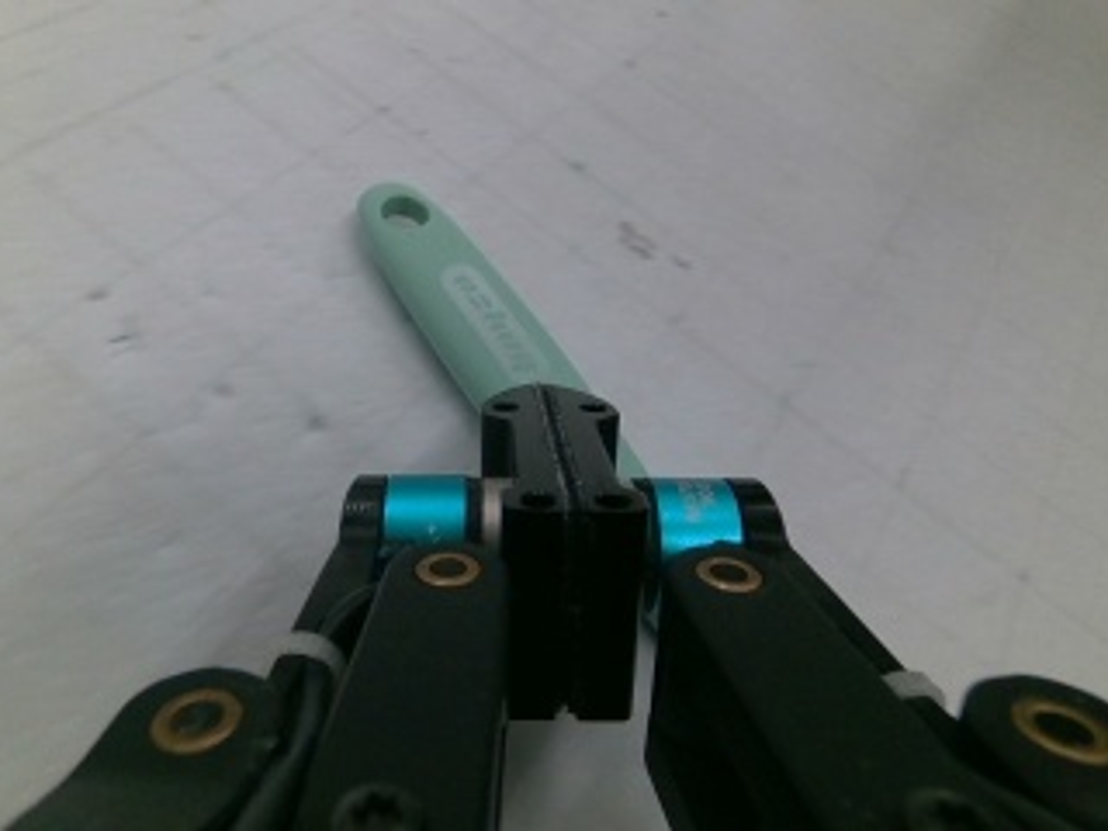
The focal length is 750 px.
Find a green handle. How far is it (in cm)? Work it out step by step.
Pixel: (493, 344)
Endpoints: (424, 330), (498, 274)
Span in the image = √((498 - 424)² + (330 - 274)²) = 93 px
Real span ≈ 1.4 cm
Distance = focal length × real span / span in the image = 750 × 1.4 / 93 = 11.3 cm
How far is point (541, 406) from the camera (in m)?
0.096
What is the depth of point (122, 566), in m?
0.098
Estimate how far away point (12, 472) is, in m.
0.100
